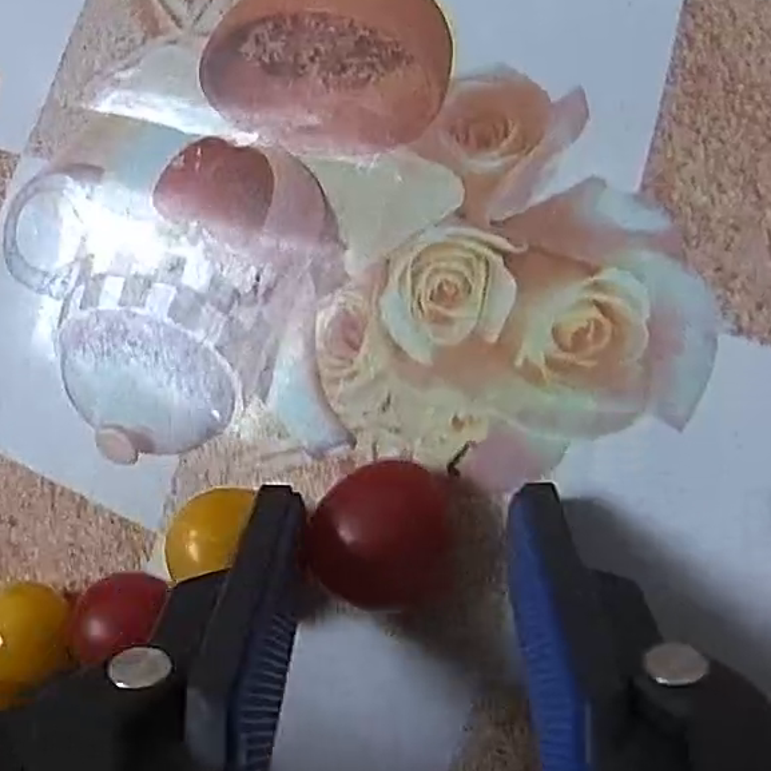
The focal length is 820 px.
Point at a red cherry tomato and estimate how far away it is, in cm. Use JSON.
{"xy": [381, 531], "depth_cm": 11.8}
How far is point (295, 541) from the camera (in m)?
0.113
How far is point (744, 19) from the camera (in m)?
0.131
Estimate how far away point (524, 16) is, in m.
0.144
